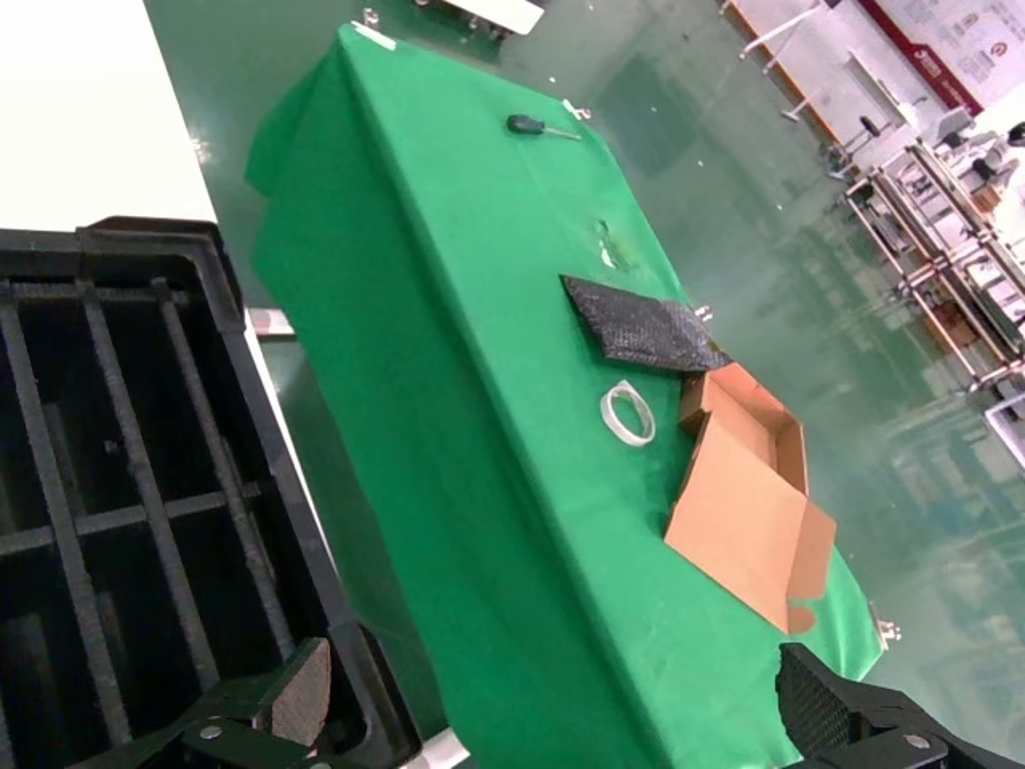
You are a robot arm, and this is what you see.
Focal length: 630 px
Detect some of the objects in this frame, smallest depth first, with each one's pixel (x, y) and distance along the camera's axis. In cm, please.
1. black plastic crate: [162, 543]; 31.6 cm
2. open cardboard box: [743, 515]; 88.1 cm
3. white tape roll: [623, 388]; 89.6 cm
4. screwdriver: [519, 124]; 111.2 cm
5. metal cart: [955, 265]; 551.0 cm

